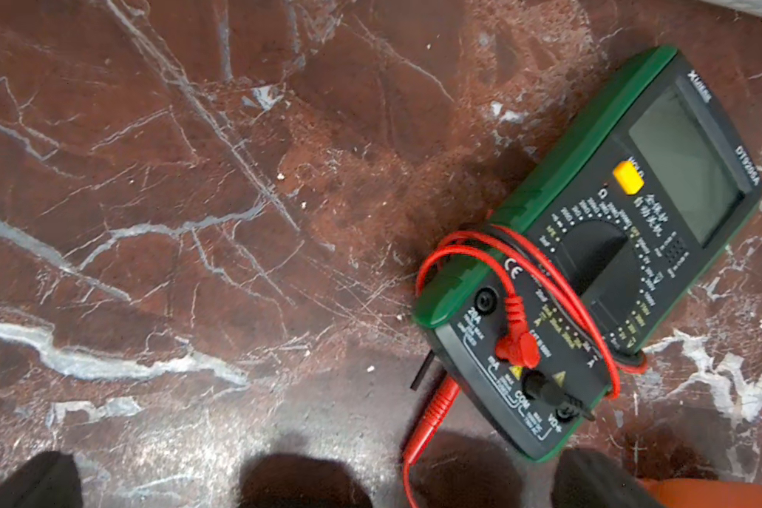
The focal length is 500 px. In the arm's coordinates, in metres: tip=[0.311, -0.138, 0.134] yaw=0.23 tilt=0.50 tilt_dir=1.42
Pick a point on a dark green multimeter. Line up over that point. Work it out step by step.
Dark green multimeter: pixel (641, 194)
Spot straight below the gripper: (258, 314)
Offset right in the picture ≈ 0.159 m
Offset up in the picture ≈ 0.049 m
Picture right, in the arm's axes = (cos(yaw), sin(yaw)) = (cos(0.23), sin(0.23)) = (0.974, 0.228)
Picture up, in the arm's axes = (-sin(yaw), cos(yaw)) = (-0.228, 0.974)
Move = offset right × picture right + offset up × picture up = 0.159 × (0.974, 0.228) + 0.049 × (-0.228, 0.974) = (0.144, 0.084) m
Target = tip + move = (0.311, -0.138) + (0.144, 0.084) = (0.455, -0.054) m
Length of the move = √(0.144² + 0.084²) = 0.167 m
Already lined up (within 0.02 m)? 0.167 ≥ 0.02, so no
